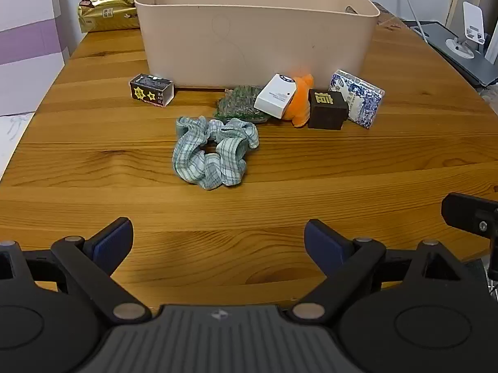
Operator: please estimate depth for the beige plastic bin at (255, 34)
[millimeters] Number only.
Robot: 298
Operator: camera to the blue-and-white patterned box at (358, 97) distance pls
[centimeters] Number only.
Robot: 31.1
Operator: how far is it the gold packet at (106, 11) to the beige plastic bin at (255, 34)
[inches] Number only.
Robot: 13.5
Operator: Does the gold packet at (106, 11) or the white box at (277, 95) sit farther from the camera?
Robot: gold packet
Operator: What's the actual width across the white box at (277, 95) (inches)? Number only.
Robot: 1.2
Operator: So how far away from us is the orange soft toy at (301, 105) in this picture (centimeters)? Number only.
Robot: 31.1
